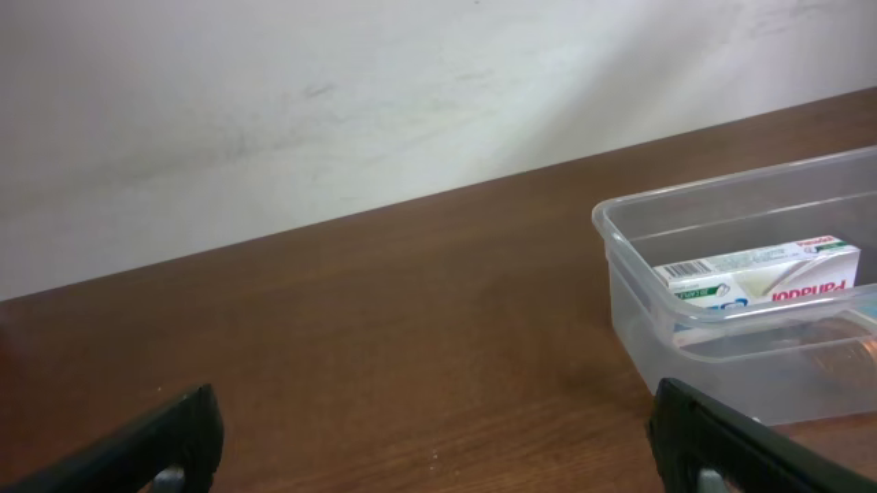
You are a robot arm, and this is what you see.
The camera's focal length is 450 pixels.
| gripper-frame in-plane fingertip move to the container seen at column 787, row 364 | right by 7 inches and down by 3 inches |
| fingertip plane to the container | 4 inches |
